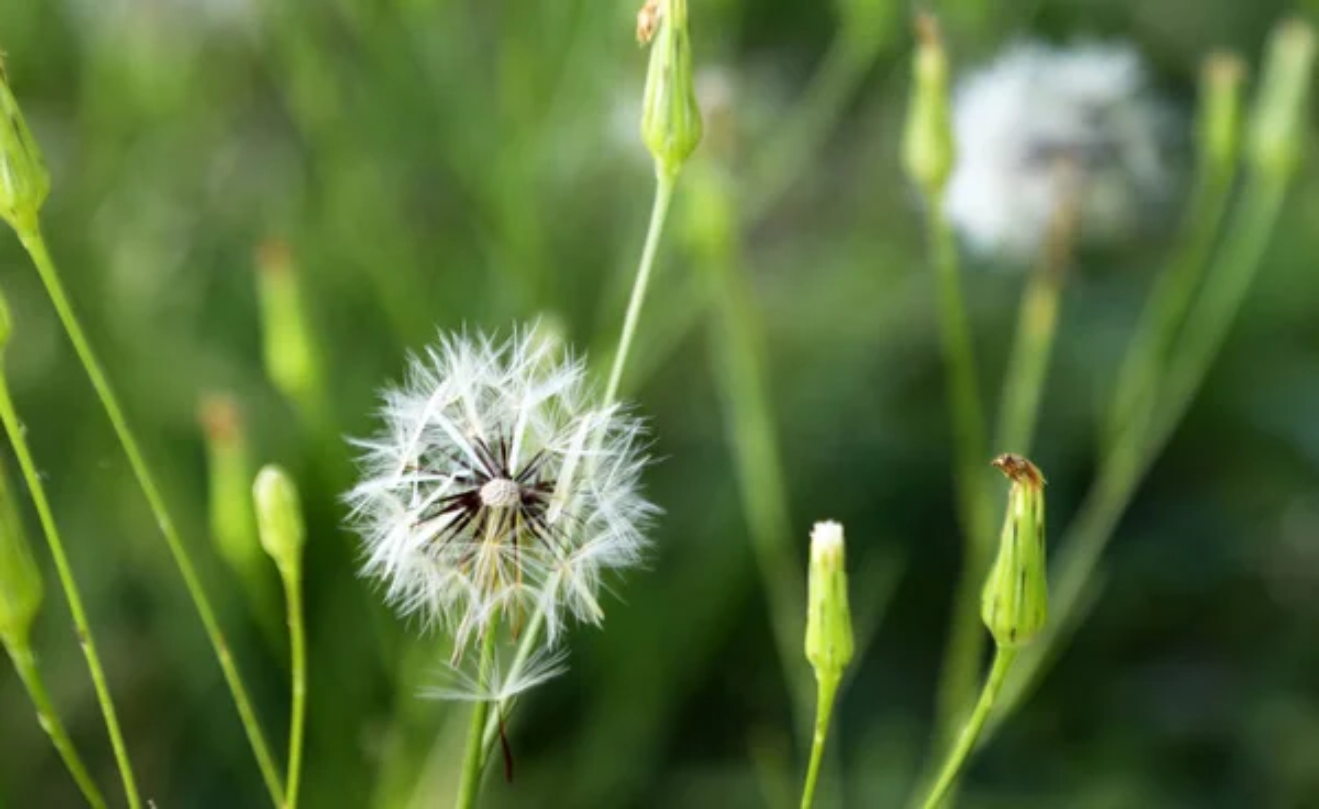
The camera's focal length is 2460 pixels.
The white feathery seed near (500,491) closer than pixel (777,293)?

yes

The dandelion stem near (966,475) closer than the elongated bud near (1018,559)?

no

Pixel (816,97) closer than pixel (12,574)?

no

